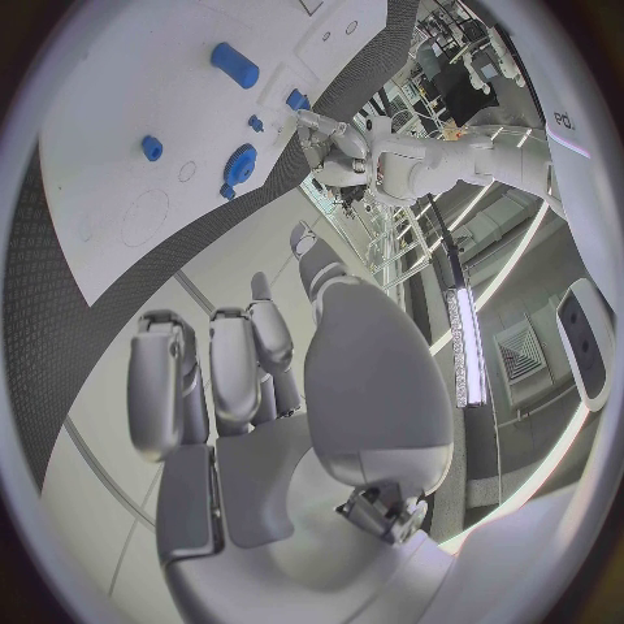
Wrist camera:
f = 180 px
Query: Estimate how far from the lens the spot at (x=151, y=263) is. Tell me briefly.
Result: Approximately 19.7 centimetres.
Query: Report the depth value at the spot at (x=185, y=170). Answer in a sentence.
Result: It's 14.4 centimetres away.
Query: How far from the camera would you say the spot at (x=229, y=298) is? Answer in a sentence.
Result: The camera is 108.3 centimetres from the spot at (x=229, y=298).
